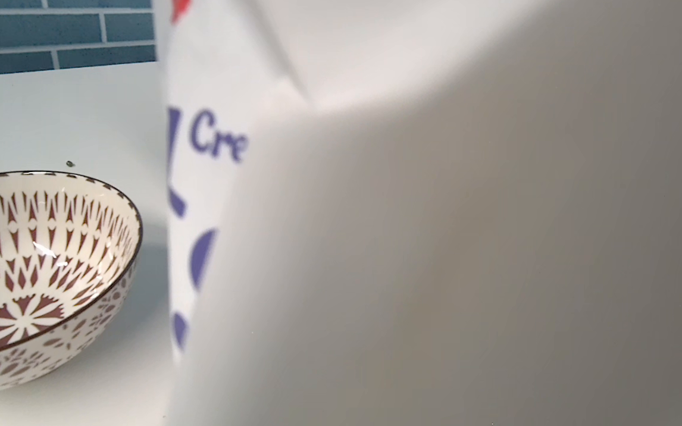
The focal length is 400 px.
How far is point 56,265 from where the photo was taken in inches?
8.27

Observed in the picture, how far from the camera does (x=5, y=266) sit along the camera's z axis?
0.20m

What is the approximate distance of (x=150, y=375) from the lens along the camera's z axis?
18.8 cm

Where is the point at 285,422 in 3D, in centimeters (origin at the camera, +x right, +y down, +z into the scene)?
(-1.9, 6.4, 13.2)

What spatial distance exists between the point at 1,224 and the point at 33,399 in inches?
3.62

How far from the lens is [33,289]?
0.20 metres

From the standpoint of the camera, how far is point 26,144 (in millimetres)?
316

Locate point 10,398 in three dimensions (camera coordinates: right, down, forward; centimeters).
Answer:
(-14.6, 7.6, 16.7)

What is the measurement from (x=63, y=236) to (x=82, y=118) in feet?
0.67

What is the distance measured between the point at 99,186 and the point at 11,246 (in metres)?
0.06

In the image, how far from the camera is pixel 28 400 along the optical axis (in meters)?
0.17

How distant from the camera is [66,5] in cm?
46.1

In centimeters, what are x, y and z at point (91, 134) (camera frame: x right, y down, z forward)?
(-22.7, -6.6, 34.7)

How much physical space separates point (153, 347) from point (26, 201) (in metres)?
0.10

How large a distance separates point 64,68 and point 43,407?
47.0 centimetres

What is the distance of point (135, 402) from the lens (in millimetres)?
177

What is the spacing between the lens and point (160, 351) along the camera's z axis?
198 millimetres
